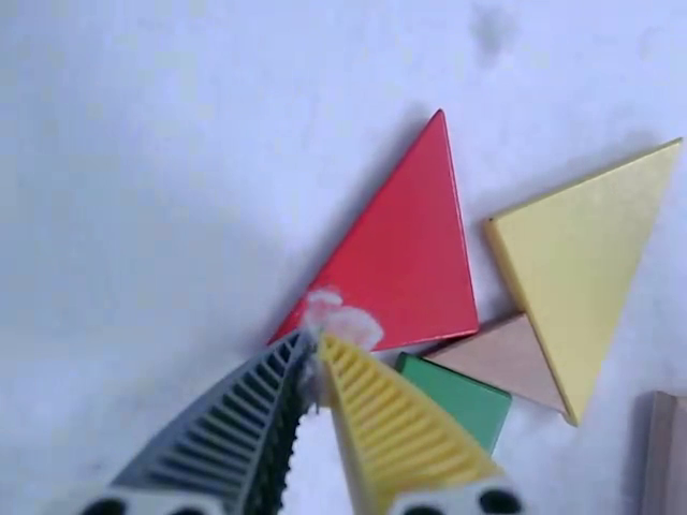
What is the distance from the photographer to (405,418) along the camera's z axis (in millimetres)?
95

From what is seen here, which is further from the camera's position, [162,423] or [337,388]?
[162,423]

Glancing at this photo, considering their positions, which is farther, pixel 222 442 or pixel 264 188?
pixel 264 188

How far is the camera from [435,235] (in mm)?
141

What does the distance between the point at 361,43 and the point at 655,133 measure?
0.099 metres

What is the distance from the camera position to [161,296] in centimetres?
14.3

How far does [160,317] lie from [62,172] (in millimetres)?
51

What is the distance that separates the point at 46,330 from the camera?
0.461ft

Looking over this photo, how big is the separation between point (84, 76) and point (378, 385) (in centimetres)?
12.2

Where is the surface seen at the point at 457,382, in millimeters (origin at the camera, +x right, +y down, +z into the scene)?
(33, 36, 141)

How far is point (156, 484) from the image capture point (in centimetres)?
8.0

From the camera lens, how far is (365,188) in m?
0.149

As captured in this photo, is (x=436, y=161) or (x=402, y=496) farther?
(x=436, y=161)

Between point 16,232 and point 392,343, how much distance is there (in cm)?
11.3

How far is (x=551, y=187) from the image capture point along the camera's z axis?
0.154m

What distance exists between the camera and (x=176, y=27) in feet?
0.477

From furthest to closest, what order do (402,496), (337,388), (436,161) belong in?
(436,161)
(337,388)
(402,496)

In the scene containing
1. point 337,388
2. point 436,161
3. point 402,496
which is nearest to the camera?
point 402,496

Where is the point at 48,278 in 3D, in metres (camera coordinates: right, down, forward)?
(-0.085, 0.006, 0.141)

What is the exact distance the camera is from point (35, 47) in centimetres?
14.2

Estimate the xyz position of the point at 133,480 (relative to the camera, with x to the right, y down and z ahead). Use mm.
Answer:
(-35, 37, 80)

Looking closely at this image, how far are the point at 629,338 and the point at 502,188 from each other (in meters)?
0.063
